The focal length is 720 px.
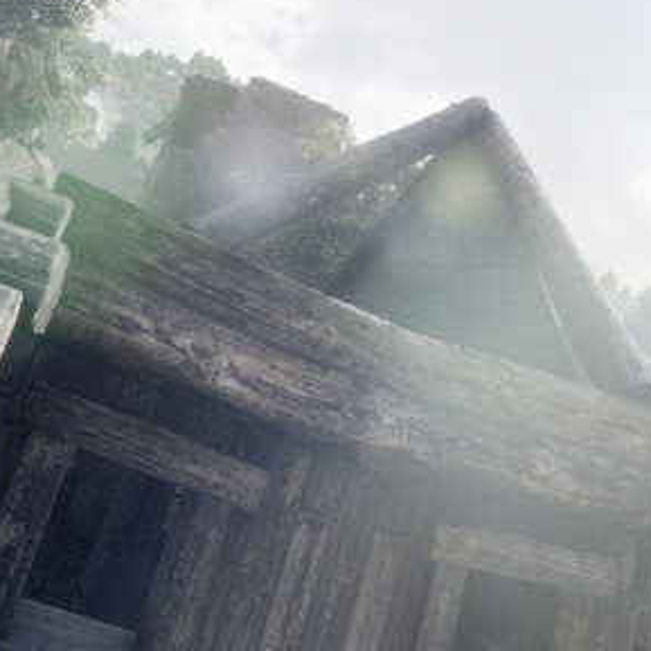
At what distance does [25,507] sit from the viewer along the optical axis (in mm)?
3993

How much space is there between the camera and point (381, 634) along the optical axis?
4592mm

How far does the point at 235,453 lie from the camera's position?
434 centimetres

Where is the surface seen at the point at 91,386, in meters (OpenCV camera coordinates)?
(-1.24, 0.28, 4.11)

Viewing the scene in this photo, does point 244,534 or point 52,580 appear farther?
point 52,580

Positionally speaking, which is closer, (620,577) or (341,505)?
(341,505)

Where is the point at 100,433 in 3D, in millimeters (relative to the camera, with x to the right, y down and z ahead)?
(-1162, 517, 4059)

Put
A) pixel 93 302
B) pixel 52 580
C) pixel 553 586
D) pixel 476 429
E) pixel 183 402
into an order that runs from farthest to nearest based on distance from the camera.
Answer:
pixel 52 580, pixel 553 586, pixel 476 429, pixel 183 402, pixel 93 302

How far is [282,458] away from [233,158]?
77.9 feet

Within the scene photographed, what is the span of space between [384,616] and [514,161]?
507 centimetres

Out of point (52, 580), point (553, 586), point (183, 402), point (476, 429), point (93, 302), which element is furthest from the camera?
point (52, 580)

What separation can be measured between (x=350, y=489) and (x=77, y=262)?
2027 mm

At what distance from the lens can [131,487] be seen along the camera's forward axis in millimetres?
8147

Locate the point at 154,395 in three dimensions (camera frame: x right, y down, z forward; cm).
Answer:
(-93, 34, 420)

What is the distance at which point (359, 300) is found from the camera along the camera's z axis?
11.4m

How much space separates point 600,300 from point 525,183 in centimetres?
210

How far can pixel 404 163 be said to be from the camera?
7.99 m

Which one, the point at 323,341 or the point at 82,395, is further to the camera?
the point at 323,341

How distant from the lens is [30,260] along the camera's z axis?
2384 mm

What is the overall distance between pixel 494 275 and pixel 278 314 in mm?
3885

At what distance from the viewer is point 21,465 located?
157 inches

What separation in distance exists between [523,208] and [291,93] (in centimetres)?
2179

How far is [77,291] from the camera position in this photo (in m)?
3.92
